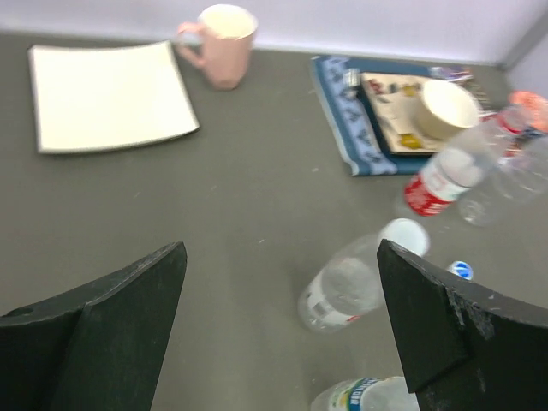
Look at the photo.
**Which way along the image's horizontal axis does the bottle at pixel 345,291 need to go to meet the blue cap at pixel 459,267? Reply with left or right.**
Right

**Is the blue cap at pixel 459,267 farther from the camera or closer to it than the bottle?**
Farther

